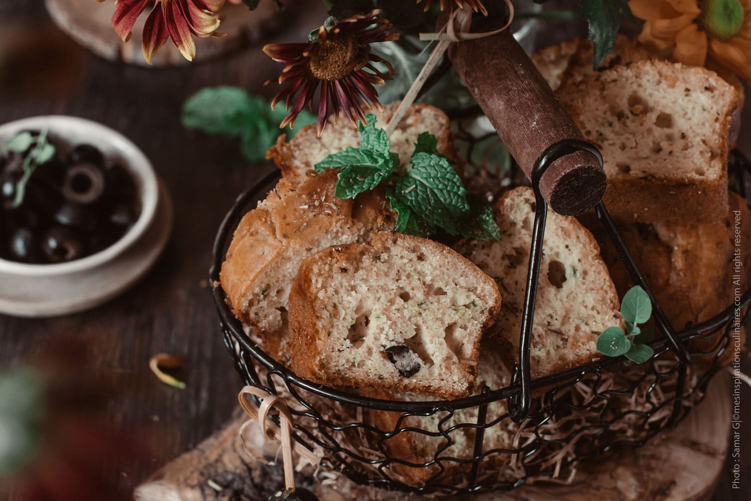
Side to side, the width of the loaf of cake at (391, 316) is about 0.087 meters.
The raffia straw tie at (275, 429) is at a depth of 0.510 meters.
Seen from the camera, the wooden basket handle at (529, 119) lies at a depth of 0.461 meters.
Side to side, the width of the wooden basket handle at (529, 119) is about 0.029 meters.
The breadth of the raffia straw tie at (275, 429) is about 0.024 meters.
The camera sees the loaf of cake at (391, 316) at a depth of 0.468 meters.
